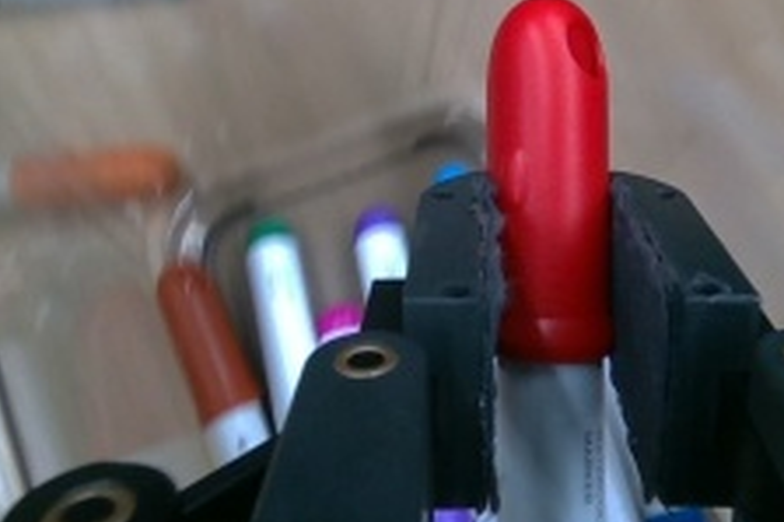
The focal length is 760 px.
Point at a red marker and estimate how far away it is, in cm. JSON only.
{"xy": [544, 82], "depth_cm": 10.1}
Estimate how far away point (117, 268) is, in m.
0.23
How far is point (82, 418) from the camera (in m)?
0.21
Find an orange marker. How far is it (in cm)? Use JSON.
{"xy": [215, 366], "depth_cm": 20.8}
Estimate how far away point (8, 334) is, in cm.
21.8
